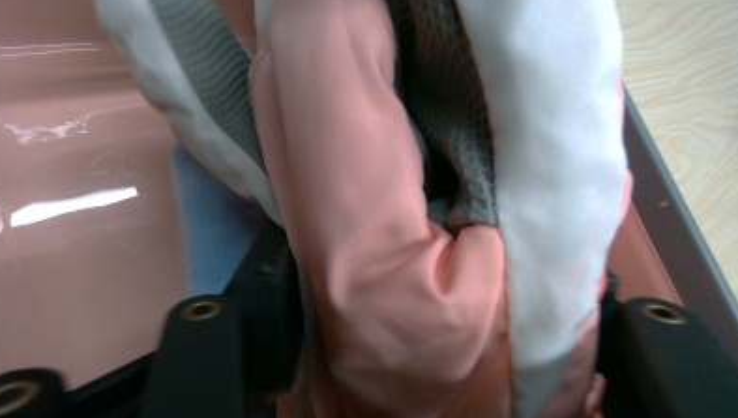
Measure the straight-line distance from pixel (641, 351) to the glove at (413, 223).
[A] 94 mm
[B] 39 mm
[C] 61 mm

[B]

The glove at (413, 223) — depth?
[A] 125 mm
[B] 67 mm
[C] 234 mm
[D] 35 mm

[B]

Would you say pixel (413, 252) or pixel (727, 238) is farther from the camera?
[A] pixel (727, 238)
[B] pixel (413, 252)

[A]

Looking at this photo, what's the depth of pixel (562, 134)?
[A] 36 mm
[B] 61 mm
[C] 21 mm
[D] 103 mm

[B]

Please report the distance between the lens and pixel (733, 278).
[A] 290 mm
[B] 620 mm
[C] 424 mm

[A]

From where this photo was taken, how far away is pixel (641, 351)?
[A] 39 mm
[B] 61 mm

[B]

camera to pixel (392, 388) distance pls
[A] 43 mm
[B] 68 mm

[B]

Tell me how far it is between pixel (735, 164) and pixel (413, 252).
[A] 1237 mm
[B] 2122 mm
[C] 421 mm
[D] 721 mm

[C]

